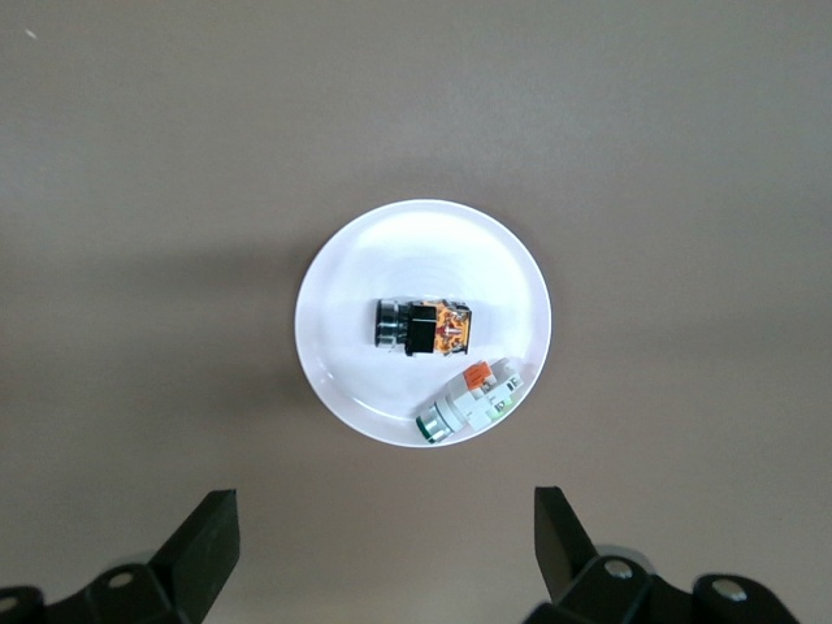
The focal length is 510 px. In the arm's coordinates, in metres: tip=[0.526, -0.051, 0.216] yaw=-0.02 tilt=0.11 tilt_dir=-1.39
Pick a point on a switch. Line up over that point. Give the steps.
Switch: at (423, 326)
Spot straight below the gripper: (394, 339)
Error right in the picture ≈ 0.020 m
Error up in the picture ≈ 0.008 m
Picture right, in the arm's axes = (cos(yaw), sin(yaw)) = (cos(-0.02), sin(-0.02)) = (1.000, -0.020)
Picture up, in the arm's axes = (-sin(yaw), cos(yaw)) = (0.020, 1.000)
Move = error right × picture right + error up × picture up = 0.020 × (1.000, -0.020) + 0.008 × (0.020, 1.000) = (0.020, 0.008) m
New position = tip + move = (0.526, -0.051) + (0.020, 0.008) = (0.546, -0.043) m
Length of the move = √(0.020² + 0.008²) = 0.022 m
Lined up before the move (within 0.02 m)? 0.022 ≥ 0.02, so no
